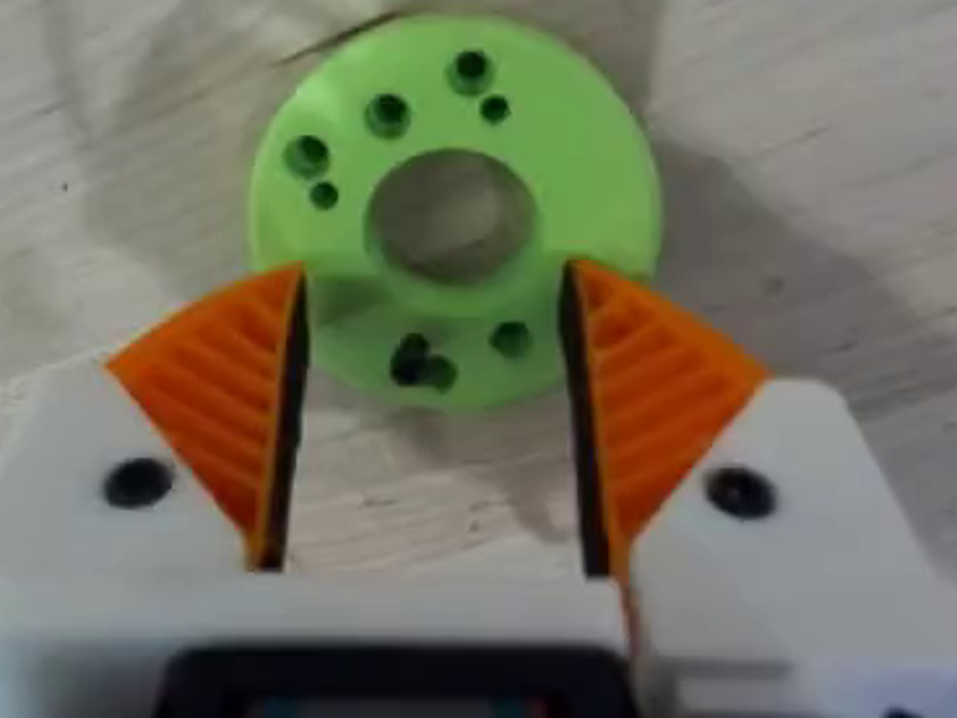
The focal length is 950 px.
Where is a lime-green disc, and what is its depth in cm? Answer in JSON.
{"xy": [443, 81], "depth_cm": 18.9}
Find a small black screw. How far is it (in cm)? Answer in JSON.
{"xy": [144, 479], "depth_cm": 12.5}
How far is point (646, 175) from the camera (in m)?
0.194
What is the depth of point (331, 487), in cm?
25.2
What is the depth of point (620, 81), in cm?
20.7
